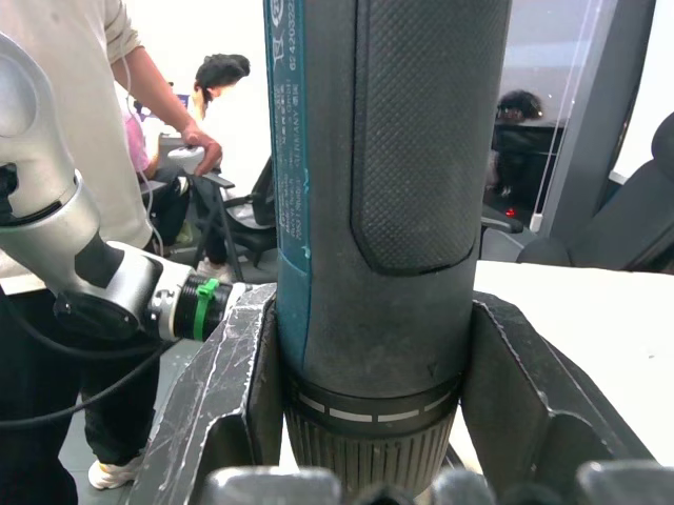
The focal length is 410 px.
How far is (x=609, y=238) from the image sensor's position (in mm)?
913

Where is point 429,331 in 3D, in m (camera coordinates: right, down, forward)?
(0.015, 0.014, 0.070)

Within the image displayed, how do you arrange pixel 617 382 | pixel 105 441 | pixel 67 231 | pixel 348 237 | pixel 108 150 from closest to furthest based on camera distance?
pixel 348 237
pixel 67 231
pixel 617 382
pixel 108 150
pixel 105 441

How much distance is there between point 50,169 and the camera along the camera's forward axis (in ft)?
0.86

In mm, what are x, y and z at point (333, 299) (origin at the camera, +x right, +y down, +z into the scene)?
(-1, 8, 66)

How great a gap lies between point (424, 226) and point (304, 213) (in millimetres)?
18

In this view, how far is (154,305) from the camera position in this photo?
0.32m

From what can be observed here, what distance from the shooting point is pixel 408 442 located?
0.257 feet

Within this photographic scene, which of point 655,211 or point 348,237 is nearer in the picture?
point 348,237

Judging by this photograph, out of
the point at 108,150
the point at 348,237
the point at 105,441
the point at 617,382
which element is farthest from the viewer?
the point at 105,441

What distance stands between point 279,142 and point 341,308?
0.03 m

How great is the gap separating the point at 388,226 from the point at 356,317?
16mm

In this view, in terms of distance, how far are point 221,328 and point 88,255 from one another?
0.28 m

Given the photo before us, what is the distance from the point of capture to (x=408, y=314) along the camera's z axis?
0.220 feet

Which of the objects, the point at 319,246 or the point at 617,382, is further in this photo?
the point at 617,382

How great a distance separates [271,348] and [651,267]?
913 mm

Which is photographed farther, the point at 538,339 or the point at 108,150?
the point at 108,150

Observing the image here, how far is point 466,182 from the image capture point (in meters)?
0.06

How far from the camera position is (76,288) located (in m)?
0.31

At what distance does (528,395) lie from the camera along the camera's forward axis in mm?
61

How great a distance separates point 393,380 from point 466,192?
0.03 metres

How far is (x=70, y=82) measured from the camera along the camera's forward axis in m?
0.60

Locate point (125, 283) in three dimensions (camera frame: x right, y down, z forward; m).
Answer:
(-0.163, 0.027, 0.317)
